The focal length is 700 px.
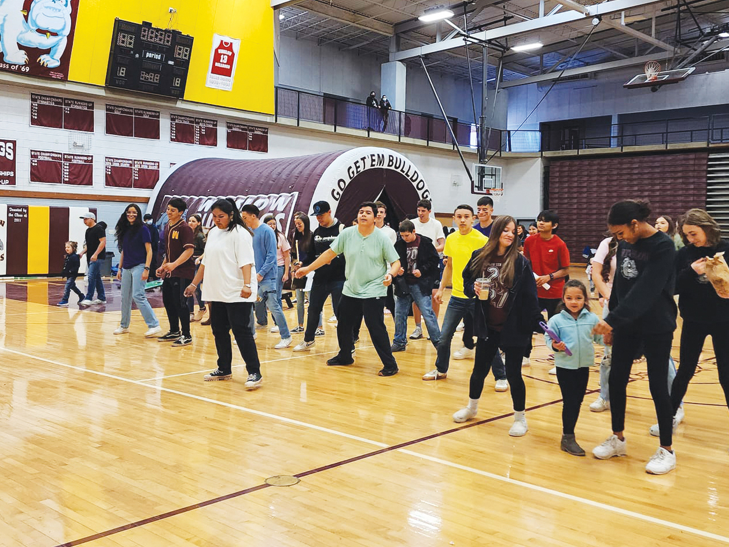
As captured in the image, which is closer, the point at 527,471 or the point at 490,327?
the point at 527,471

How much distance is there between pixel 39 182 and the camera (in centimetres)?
1757

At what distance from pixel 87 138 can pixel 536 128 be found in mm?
20161

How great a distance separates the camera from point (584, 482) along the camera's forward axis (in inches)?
152

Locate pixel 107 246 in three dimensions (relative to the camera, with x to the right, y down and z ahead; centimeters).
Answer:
(-687, -73, 1873)

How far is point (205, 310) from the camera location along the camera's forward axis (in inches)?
417

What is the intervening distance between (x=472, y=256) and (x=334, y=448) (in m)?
1.75

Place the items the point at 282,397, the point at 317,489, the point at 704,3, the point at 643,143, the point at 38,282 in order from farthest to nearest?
the point at 643,143, the point at 704,3, the point at 38,282, the point at 282,397, the point at 317,489

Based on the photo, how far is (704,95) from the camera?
2618cm

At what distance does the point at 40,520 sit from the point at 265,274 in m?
4.92

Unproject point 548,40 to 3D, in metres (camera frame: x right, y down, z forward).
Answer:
(6.56, -8.30, 24.88)

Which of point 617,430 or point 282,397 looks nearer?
point 617,430

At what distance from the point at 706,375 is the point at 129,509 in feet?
19.2

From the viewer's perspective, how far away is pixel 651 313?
13.1ft

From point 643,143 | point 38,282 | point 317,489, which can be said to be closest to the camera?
point 317,489

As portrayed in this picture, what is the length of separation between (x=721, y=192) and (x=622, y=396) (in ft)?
76.5

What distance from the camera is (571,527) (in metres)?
3.23

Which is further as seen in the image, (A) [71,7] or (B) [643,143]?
(B) [643,143]

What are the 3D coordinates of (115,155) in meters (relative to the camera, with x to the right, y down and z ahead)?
(-6.72, -3.18, 18.86)

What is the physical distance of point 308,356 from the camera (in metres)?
7.84

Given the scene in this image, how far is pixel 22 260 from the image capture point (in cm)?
1741

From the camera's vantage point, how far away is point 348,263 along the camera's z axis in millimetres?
6992

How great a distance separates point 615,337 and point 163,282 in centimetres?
576
